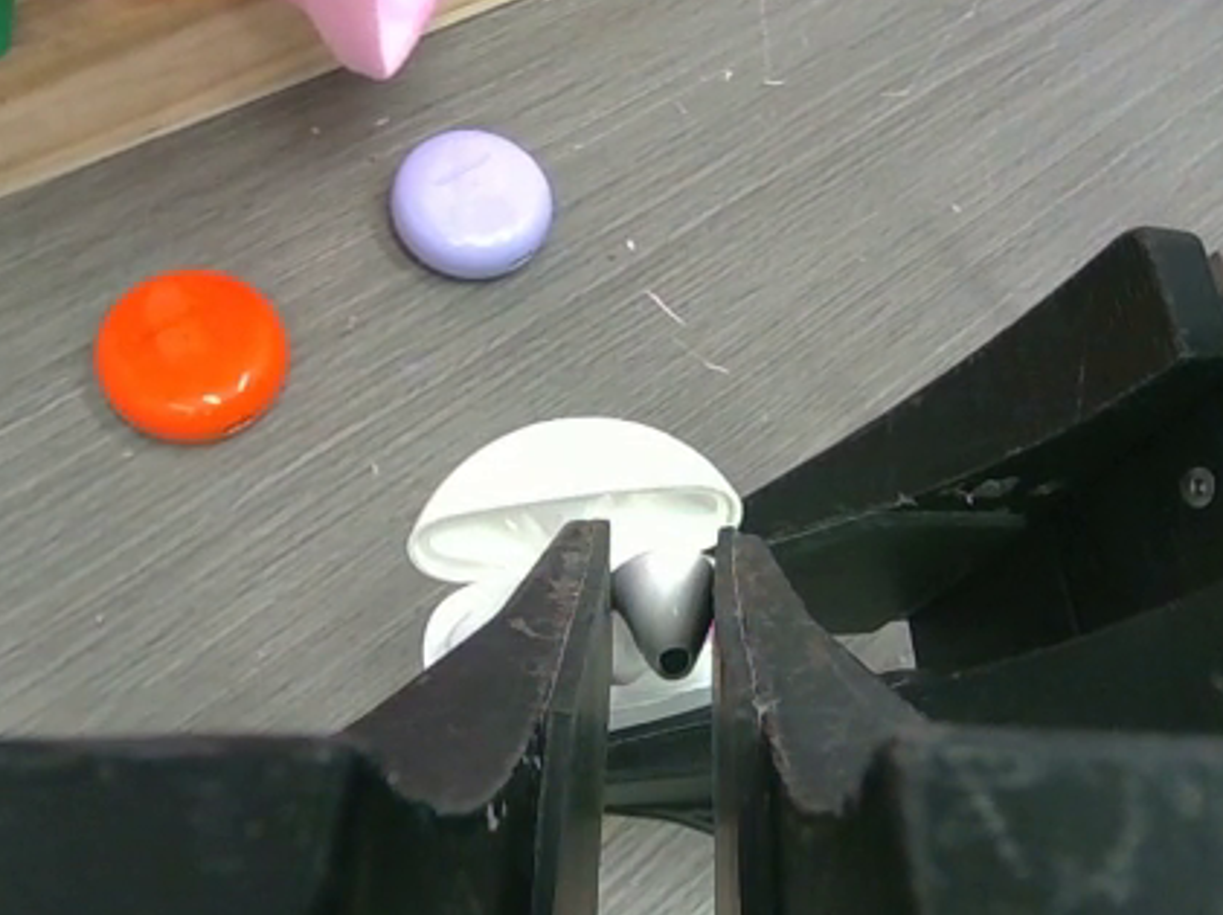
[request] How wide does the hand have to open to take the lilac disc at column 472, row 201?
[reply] 4.7 centimeters
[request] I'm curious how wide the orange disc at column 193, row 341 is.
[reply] 4.9 centimeters
